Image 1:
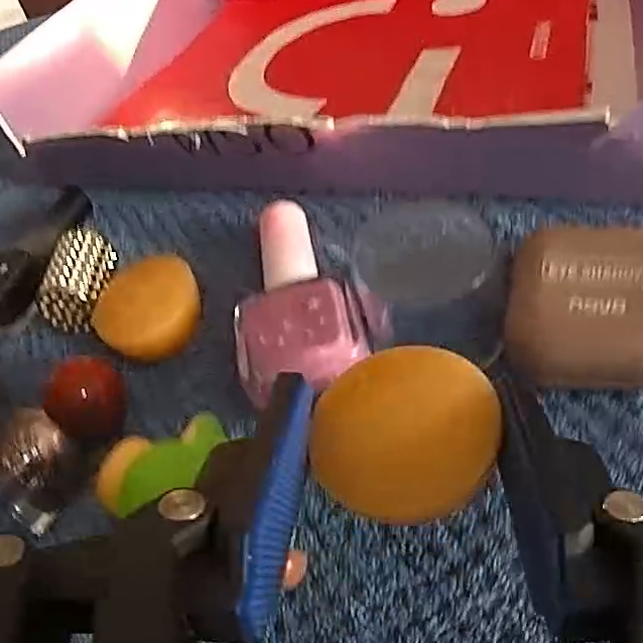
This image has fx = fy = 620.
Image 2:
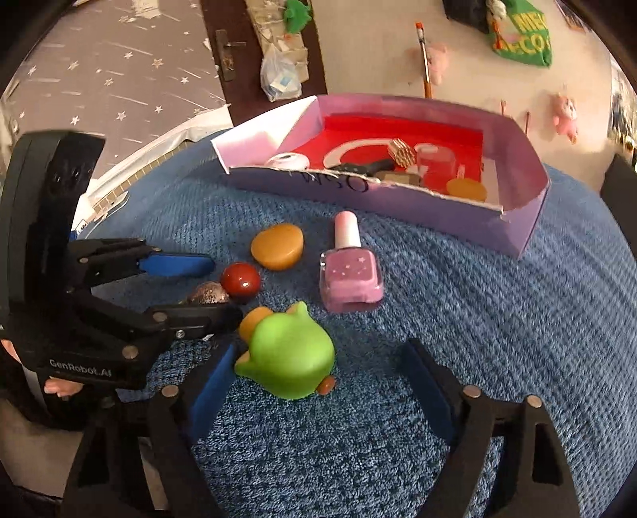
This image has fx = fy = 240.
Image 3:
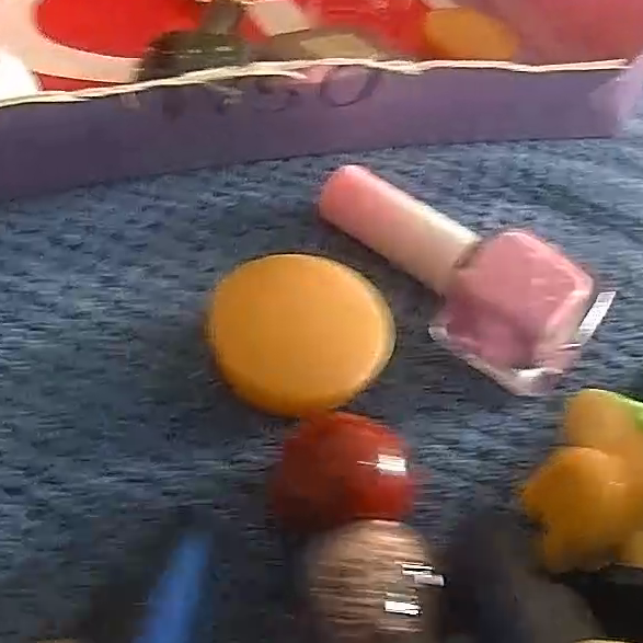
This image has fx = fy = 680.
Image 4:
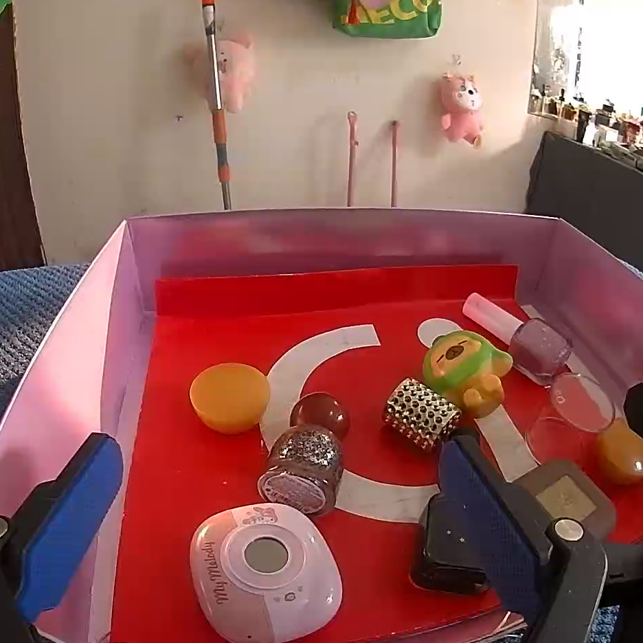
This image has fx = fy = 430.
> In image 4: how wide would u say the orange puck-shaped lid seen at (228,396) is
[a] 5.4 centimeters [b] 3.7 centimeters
b
